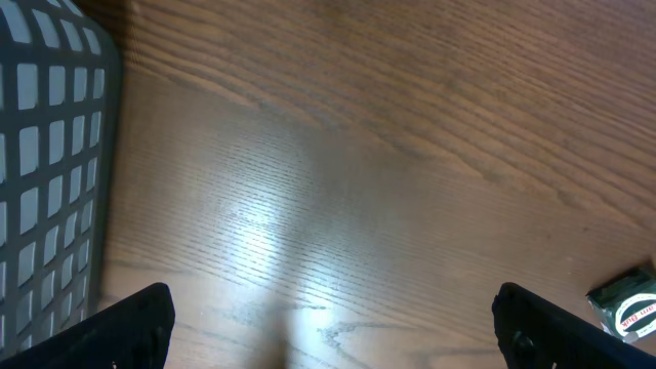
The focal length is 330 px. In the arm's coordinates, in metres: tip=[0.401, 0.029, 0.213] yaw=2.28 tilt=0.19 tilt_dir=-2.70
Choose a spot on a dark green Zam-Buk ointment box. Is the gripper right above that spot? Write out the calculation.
Dark green Zam-Buk ointment box: at (622, 300)
Going straight down, the gripper lands at: (317, 157)
Offset right in the picture ~ 0.315 m
Offset up in the picture ~ -0.145 m
Picture right, in the arm's axes = (cos(yaw), sin(yaw)) = (cos(2.28), sin(2.28)) = (-0.651, 0.759)
Picture up, in the arm's axes = (-sin(yaw), cos(yaw)) = (-0.759, -0.651)
Move = offset right * picture right + offset up * picture up = 0.315 * (-0.651, 0.759) + (-0.145) * (-0.759, -0.651) = (-0.095, 0.333) m
New position = tip + move = (0.401, 0.029) + (-0.095, 0.333) = (0.306, 0.362) m
Length of the move = sqrt((-0.095)**2 + 0.333**2) = 0.346 m
Lined up (within 0.02 m)? 0.346 >= 0.02, so no
